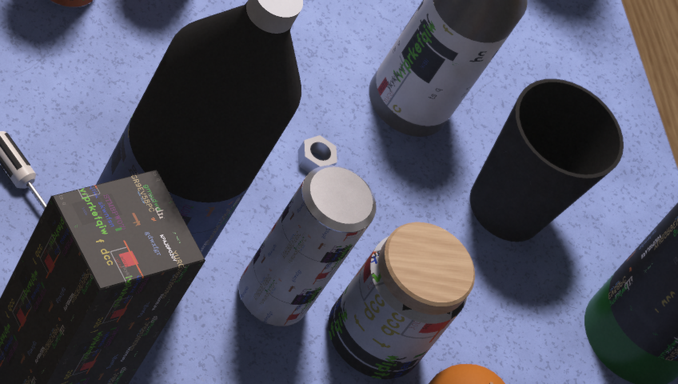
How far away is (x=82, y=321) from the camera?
130.5cm

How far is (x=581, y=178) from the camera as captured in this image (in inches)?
62.46

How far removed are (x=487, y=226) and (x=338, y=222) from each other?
249 millimetres

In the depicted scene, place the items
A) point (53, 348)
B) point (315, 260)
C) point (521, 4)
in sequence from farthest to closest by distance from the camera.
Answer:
point (521, 4) > point (315, 260) > point (53, 348)

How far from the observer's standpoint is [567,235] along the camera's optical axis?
66.94 inches

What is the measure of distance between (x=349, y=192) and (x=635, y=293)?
0.255 meters

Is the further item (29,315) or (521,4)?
(521,4)

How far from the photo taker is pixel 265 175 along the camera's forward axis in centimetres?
162.0

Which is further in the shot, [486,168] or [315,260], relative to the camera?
[486,168]

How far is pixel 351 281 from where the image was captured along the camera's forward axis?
154.1 centimetres

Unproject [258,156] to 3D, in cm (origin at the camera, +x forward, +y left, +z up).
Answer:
(136.2, 5.0, 2.2)

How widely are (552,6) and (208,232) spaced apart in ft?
1.708

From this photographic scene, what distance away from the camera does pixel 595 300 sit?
165.2cm

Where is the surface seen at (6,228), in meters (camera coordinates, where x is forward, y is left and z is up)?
(1.508, 0.228, -0.025)

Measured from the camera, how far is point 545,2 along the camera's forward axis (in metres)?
1.836

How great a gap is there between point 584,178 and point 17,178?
15.96 inches

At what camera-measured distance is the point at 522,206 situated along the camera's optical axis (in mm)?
1631
